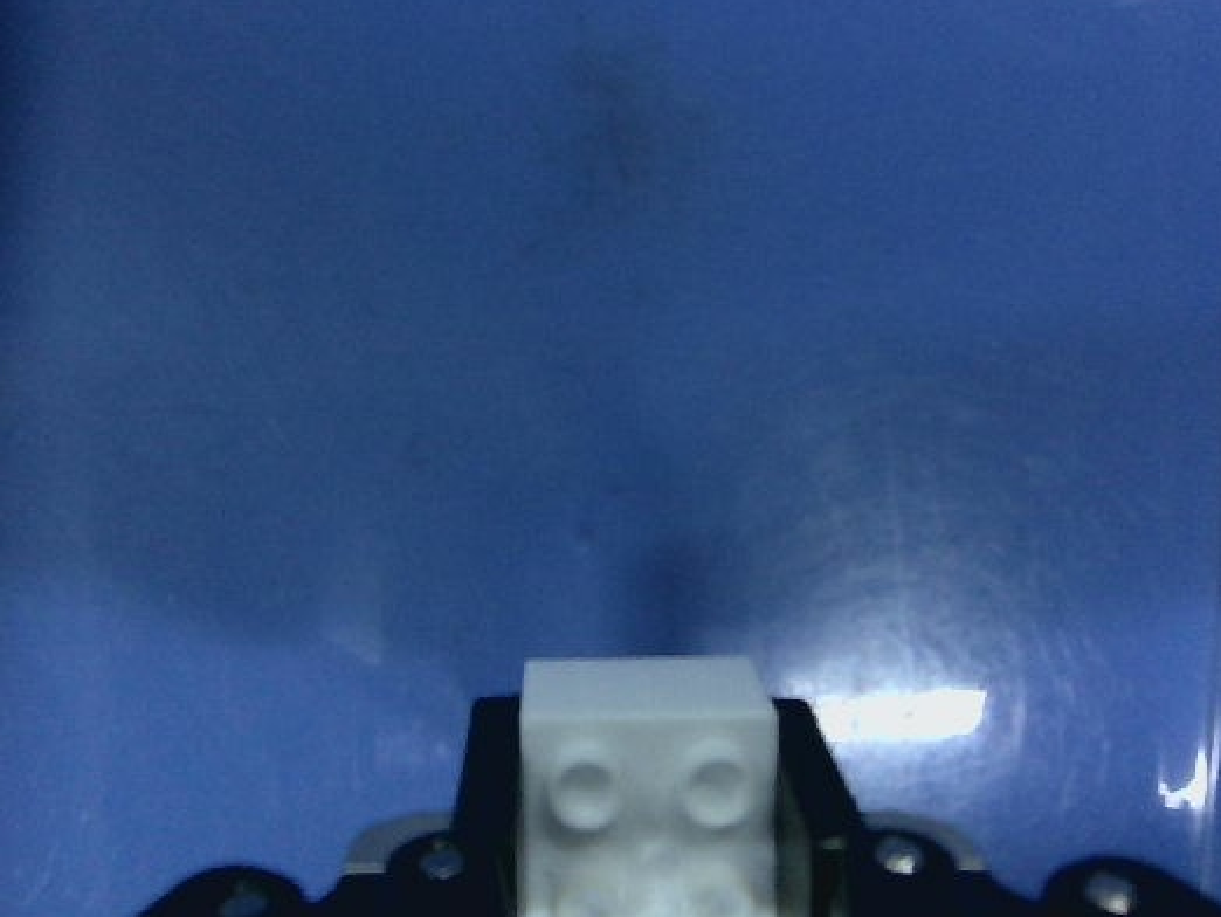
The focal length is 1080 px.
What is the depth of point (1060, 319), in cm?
17.6
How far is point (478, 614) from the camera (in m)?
0.17
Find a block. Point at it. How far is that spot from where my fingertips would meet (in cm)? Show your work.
Where the fingertips would meet: at (651, 752), depth ≈ 16.0 cm
Block: at (646, 756), depth ≈ 12.8 cm
Ahead = object depth − fingertip depth = 12.8 − 16.0 = -3.2 cm
Right of the fingertips ≈ -0.3 cm
Down from the fingertips ≈ -1.1 cm
Distance = √(ahead² + right² + down²) = √((-3.2)² + (-0.3)² + (-1.1)²) = 3.4 cm
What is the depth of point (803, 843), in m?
0.12
